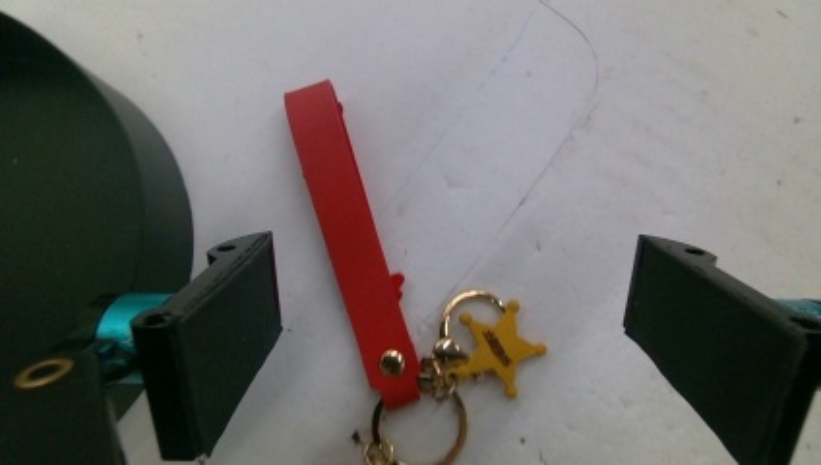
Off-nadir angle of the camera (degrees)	11
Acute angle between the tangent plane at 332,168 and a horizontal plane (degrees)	7
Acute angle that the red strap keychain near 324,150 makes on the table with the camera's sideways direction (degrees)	71
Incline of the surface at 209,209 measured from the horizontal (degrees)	0
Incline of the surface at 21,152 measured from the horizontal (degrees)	1
